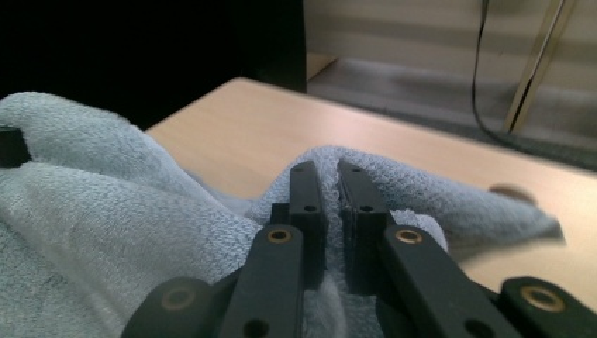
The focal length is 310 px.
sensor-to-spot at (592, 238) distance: 29 centimetres.
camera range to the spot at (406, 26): 140 centimetres.
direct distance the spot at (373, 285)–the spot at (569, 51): 148 centimetres.
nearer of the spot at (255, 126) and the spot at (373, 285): The spot at (373, 285).
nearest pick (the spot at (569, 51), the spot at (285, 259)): The spot at (285, 259).
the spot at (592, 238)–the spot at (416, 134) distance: 22 centimetres.
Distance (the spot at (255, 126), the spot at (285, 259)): 47 centimetres.
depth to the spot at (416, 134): 45 centimetres.
